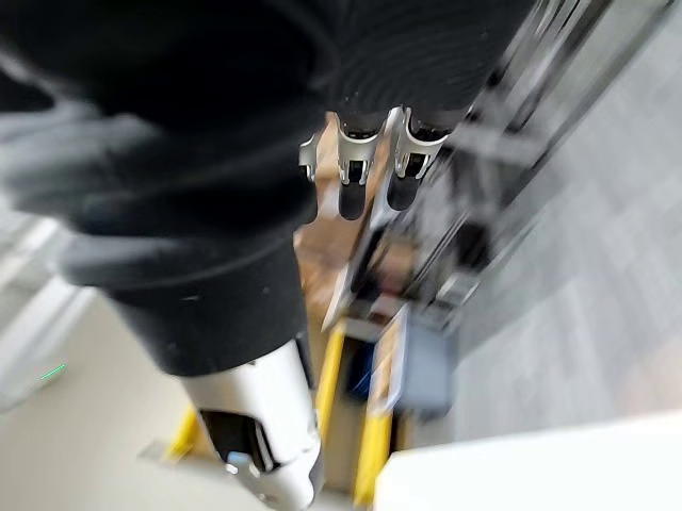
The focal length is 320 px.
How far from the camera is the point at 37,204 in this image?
50mm

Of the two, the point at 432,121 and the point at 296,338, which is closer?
the point at 296,338

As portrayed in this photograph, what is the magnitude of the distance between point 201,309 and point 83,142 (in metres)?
0.034

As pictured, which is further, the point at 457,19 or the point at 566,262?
the point at 566,262

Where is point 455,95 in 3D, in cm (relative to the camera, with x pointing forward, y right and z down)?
(7.3, 2.8, -4.0)

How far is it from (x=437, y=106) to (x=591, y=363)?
3.358 feet

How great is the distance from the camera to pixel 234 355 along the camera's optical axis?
72 mm

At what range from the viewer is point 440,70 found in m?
0.065

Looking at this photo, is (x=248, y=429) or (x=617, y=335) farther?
(x=617, y=335)

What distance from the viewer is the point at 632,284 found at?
0.758 m

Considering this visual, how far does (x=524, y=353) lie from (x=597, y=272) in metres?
0.344

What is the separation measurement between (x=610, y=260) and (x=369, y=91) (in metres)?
1.049

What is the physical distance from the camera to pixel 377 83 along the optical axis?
67 mm

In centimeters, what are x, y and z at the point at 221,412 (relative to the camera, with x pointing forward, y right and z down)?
(7.7, -2.7, 3.5)

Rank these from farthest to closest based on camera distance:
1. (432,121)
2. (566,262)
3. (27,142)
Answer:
(566,262)
(432,121)
(27,142)

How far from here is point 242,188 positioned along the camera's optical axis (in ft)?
0.178

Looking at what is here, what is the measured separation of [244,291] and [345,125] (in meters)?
0.089

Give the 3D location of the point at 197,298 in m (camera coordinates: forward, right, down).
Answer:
(0.063, -0.027, 0.006)

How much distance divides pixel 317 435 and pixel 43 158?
0.301ft

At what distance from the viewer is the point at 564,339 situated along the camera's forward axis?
91.4 cm

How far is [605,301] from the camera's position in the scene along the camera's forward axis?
0.820 meters

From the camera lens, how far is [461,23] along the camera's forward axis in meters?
0.056

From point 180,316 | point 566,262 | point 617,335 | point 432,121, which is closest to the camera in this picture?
point 180,316
